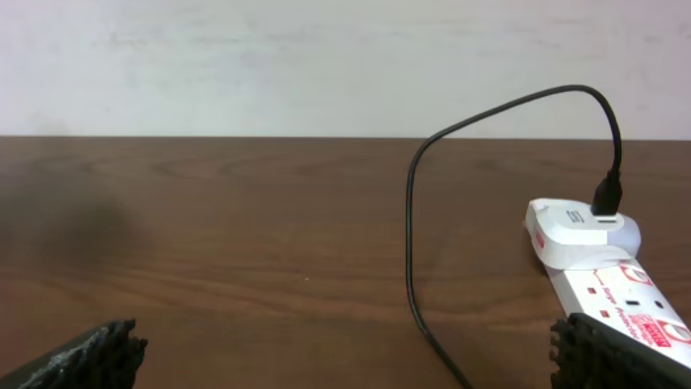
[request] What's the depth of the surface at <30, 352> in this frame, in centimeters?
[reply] Approximately 30.8 cm
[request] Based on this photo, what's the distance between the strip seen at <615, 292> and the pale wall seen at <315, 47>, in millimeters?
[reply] Approximately 445 mm
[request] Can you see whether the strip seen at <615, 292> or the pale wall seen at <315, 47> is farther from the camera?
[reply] The pale wall
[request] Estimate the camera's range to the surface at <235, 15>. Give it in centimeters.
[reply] Approximately 56.0 cm
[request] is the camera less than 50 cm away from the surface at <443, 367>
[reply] Yes
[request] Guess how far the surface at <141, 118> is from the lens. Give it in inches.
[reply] Approximately 25.5 in
